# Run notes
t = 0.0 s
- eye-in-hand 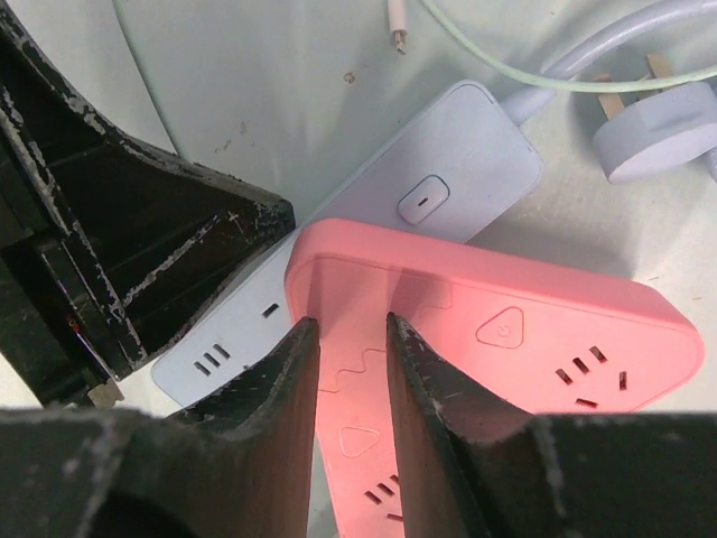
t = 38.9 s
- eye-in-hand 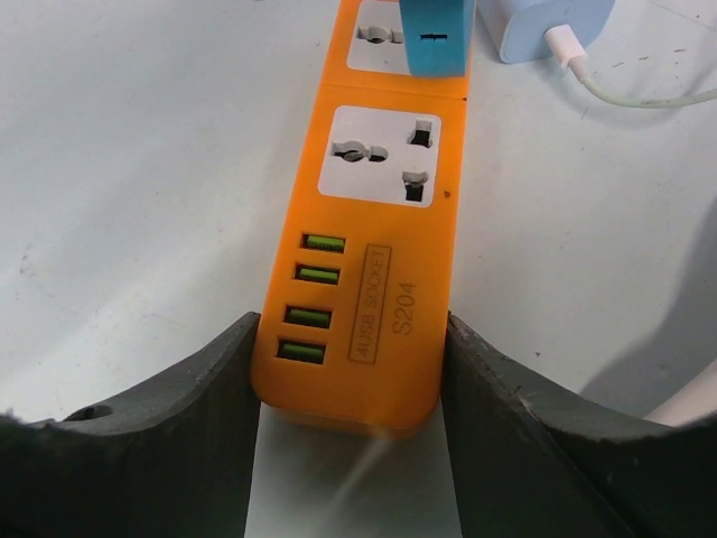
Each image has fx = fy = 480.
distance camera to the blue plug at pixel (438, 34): 0.135 m
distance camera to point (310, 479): 0.141 m
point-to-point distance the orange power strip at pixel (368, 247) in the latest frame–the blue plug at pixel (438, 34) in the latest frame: 0.063 m
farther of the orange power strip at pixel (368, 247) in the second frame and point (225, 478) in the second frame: the orange power strip at pixel (368, 247) in the second frame
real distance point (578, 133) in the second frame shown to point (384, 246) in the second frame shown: 0.104 m
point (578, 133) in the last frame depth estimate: 0.184 m
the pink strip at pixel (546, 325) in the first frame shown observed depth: 0.151 m
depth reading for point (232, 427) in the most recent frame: 0.104 m
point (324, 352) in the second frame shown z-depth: 0.122 m
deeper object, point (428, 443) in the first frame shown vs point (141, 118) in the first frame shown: point (141, 118) in the first frame shown
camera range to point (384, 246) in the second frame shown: 0.131 m
